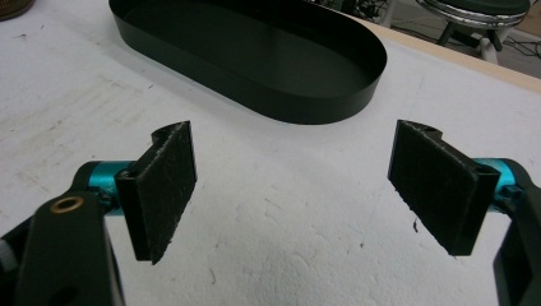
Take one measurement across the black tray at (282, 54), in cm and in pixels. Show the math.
Physical span ≈ 21.0 cm
Edge pixels: (160, 61), (385, 61)
Apparent span = 385 - 160 = 225 px
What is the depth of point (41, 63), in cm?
25.5
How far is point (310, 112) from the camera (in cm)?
21.8
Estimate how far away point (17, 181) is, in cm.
17.6
